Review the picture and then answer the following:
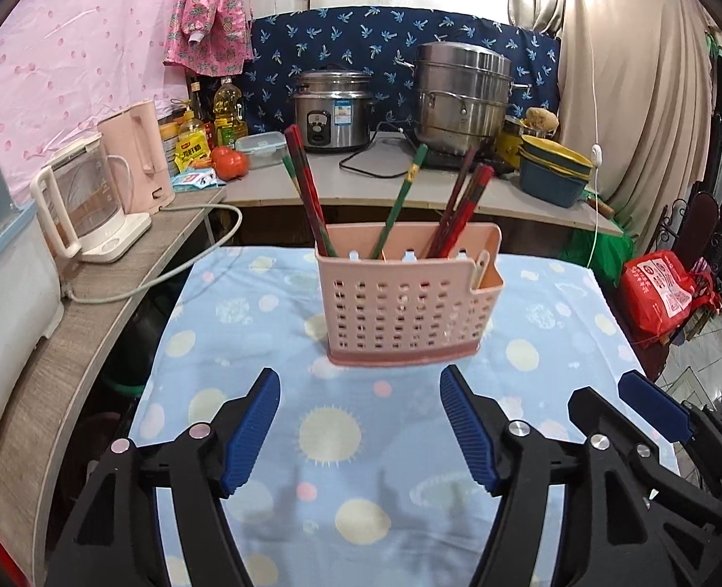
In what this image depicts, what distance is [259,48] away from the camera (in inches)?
30.63

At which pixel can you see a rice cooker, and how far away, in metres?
(331,110), 0.722 metres

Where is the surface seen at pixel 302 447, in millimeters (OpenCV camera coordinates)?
(-57, 151, 261)

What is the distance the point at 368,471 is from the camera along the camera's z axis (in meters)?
0.24

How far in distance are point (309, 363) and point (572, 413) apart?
28.3cm

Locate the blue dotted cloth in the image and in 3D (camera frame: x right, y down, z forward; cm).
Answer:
[338, 462], at (-2.1, 16.0, 25.1)

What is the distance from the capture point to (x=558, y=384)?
0.989 ft

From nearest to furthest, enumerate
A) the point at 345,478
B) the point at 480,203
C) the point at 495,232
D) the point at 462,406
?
1. the point at 462,406
2. the point at 345,478
3. the point at 495,232
4. the point at 480,203

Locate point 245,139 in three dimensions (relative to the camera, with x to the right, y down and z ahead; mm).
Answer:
(-353, -471, 777)

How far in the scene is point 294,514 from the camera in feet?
0.69

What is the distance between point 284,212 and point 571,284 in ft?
2.23

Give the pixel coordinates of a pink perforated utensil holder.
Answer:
[404,301]

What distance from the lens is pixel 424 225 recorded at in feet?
0.95

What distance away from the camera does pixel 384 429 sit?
0.28 meters

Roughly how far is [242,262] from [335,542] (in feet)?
1.40

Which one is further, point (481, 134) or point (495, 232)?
point (481, 134)

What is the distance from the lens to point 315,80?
67.8 cm

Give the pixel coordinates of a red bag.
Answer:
(661,287)

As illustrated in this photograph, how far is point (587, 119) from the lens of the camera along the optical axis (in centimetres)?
72.4

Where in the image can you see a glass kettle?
(84, 204)

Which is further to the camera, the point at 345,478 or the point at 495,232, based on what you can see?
the point at 495,232

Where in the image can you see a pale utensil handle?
[481,267]

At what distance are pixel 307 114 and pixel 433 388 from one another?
786 millimetres
